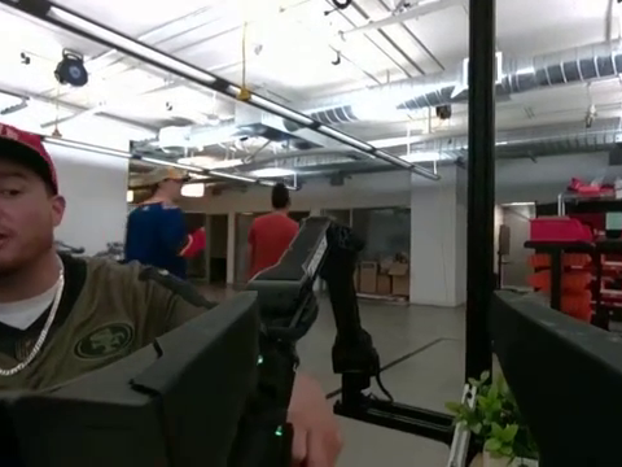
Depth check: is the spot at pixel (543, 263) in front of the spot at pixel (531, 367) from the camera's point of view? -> No.
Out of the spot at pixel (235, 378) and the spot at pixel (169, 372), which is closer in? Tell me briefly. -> That's the spot at pixel (169, 372).
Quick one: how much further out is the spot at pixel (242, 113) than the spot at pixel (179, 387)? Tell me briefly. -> Something like 467.8 cm.
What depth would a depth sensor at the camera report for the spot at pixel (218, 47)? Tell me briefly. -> 355.4 cm.
